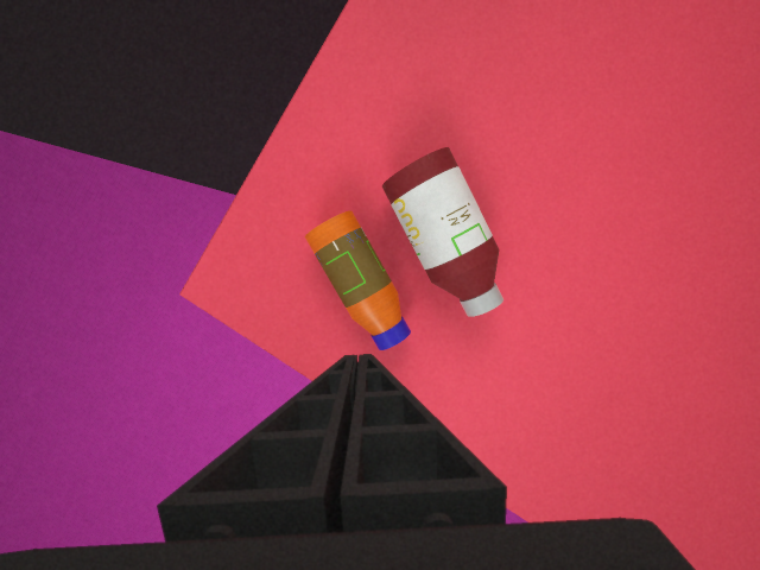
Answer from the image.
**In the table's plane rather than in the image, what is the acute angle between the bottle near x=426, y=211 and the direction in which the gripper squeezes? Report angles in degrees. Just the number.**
65

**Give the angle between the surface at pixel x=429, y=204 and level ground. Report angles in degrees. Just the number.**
12

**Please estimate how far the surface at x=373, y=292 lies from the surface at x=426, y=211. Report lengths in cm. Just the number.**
6.9

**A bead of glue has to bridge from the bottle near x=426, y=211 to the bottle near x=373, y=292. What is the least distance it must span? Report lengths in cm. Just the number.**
2.7

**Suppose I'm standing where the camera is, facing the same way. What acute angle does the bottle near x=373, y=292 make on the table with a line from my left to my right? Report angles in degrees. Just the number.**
61

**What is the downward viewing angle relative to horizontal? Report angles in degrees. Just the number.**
82

